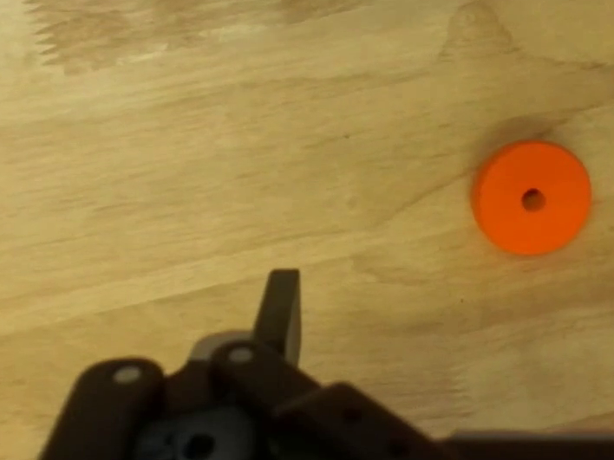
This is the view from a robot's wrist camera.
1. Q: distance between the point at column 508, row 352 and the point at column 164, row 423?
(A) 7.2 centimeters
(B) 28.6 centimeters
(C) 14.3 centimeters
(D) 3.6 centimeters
C
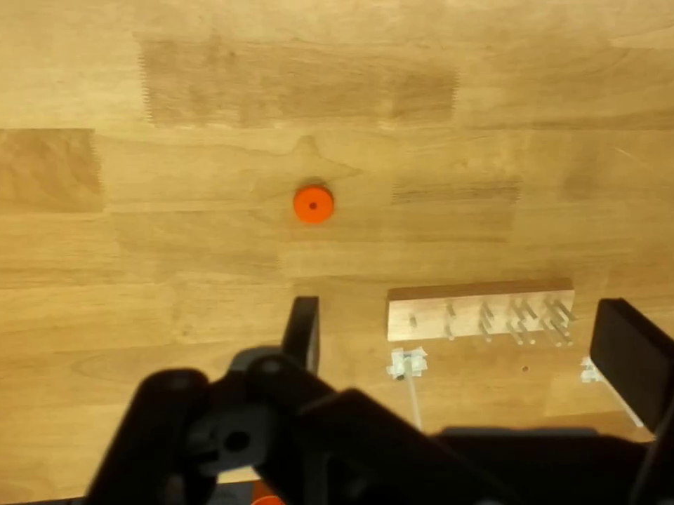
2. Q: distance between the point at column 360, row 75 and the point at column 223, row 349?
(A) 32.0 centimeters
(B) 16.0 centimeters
A
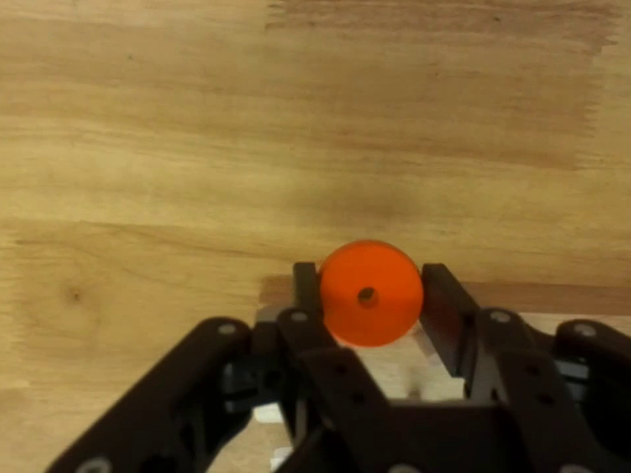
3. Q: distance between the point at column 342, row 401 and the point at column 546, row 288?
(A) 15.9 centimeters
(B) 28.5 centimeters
A
